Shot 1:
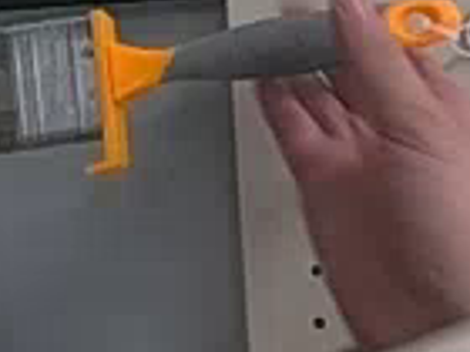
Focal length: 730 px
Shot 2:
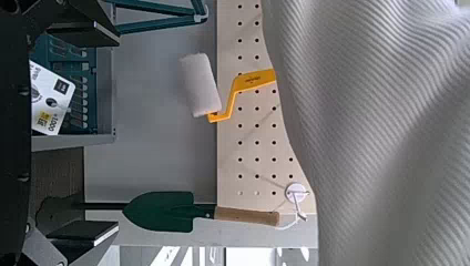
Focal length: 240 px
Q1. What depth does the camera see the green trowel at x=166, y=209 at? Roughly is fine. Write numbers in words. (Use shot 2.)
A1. thirty-seven centimetres

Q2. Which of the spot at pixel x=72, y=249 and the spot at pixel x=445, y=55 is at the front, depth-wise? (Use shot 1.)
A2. the spot at pixel x=445, y=55

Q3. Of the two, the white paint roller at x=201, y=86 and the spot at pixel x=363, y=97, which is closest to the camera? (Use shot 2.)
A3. the spot at pixel x=363, y=97

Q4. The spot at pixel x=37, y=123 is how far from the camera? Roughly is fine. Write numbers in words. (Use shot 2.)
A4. twenty-six centimetres

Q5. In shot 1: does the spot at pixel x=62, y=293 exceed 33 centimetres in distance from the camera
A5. yes

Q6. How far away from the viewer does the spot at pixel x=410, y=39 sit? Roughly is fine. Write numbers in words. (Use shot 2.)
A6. nine centimetres

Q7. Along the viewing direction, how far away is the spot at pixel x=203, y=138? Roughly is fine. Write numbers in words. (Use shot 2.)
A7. forty-four centimetres

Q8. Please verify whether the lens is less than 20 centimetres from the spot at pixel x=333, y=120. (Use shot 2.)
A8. yes

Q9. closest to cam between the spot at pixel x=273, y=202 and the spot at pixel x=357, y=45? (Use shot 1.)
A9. the spot at pixel x=357, y=45

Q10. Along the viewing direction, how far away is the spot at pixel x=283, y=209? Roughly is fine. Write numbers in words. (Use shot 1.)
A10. thirty-eight centimetres

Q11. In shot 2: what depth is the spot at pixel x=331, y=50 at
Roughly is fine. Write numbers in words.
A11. ten centimetres

